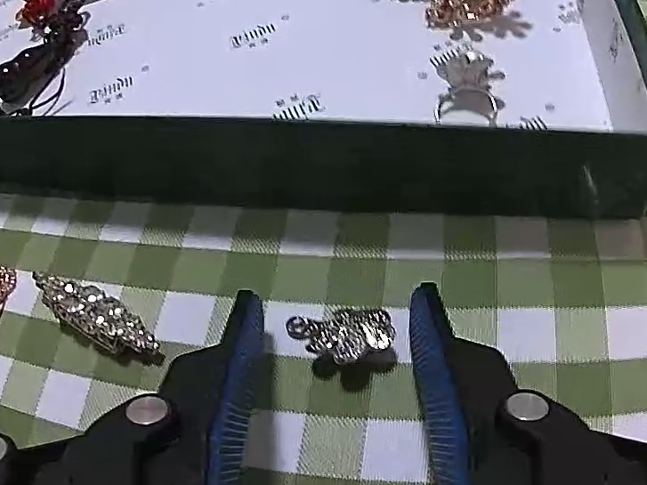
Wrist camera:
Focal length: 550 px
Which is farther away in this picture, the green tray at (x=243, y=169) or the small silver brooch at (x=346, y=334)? the green tray
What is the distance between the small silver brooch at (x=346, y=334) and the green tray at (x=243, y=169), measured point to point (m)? 0.051 m
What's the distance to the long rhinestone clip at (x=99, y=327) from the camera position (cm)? 12.7 cm
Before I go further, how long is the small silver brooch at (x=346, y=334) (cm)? 2.1 cm
